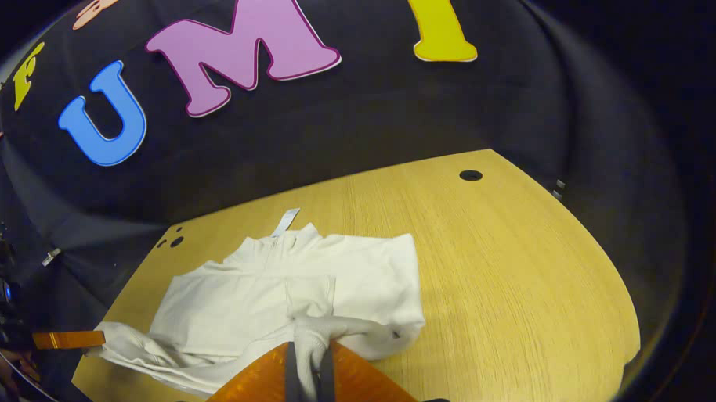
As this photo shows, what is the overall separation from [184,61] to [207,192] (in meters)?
0.410

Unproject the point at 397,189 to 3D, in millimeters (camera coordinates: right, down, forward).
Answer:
(94, -32, 595)

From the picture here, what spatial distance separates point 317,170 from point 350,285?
39.4 centimetres

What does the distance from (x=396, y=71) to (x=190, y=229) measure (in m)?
0.752

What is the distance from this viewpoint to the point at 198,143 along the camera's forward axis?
0.488m

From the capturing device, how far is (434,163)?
27.07 inches

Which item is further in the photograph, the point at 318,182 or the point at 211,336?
the point at 318,182

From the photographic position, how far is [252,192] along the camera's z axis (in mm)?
646

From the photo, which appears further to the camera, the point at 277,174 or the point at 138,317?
the point at 277,174

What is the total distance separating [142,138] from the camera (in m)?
0.416

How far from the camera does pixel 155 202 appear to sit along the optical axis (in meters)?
0.561

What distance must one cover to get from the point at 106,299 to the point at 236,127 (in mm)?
974

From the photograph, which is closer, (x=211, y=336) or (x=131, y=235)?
(x=211, y=336)

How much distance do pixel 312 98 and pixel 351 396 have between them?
1.774 feet

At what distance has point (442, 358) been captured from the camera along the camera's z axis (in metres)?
0.220

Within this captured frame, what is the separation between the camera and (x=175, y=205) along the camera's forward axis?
0.594 m

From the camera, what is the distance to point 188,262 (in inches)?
19.59

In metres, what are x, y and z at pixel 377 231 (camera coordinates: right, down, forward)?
(0.038, 0.064, 0.466)

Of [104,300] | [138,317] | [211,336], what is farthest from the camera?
[104,300]

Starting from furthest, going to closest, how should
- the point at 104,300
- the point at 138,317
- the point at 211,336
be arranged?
the point at 104,300 > the point at 138,317 > the point at 211,336

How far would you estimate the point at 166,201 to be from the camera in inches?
22.56

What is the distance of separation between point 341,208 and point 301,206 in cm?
11.4

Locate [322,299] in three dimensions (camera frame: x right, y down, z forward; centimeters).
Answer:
(-4.6, 15.5, 32.3)
